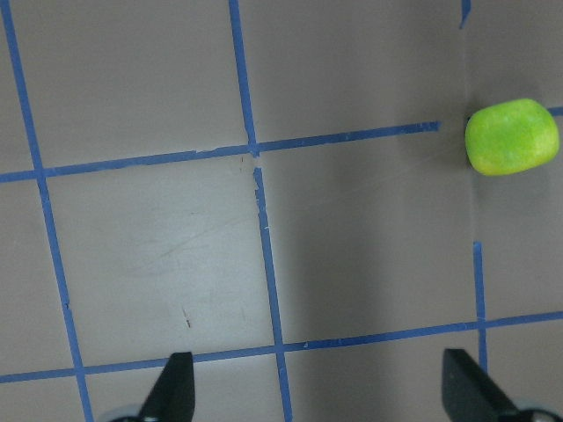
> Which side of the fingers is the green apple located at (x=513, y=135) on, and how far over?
Right: 19.9 centimeters
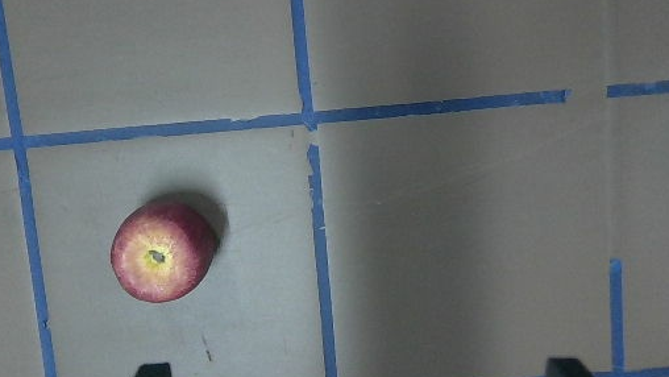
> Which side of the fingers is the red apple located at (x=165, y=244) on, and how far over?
Left: 11.9 centimeters
